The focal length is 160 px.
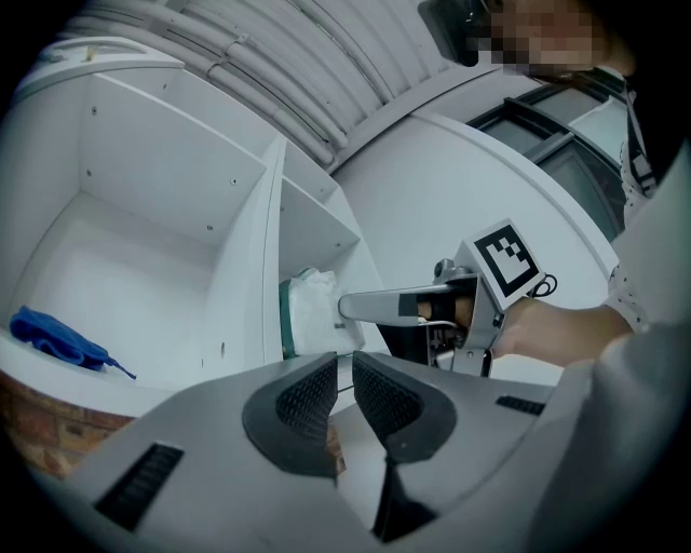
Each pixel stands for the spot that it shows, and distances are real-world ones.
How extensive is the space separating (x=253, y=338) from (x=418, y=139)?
1.295m

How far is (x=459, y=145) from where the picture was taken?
25.38 inches

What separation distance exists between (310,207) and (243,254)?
0.685ft

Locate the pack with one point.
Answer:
(314,314)

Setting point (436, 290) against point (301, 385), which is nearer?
point (301, 385)

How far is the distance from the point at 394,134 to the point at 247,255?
4.656ft

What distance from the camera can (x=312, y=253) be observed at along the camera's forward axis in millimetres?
434

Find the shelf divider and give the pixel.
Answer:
(259, 270)

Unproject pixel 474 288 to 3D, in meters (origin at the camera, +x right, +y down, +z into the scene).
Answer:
(0.101, 0.010, 0.110)

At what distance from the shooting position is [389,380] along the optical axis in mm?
74

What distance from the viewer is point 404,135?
910 mm

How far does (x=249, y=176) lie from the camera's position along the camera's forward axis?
8.91 inches

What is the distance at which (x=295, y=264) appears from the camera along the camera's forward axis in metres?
0.452

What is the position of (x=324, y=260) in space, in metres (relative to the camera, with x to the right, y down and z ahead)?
(-0.065, -0.046, 0.476)

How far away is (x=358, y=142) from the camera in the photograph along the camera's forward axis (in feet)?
3.528

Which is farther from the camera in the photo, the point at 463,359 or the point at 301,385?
the point at 463,359

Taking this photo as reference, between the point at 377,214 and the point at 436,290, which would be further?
the point at 377,214

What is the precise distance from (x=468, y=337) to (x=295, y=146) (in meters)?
0.614

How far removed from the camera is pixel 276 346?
0.109m
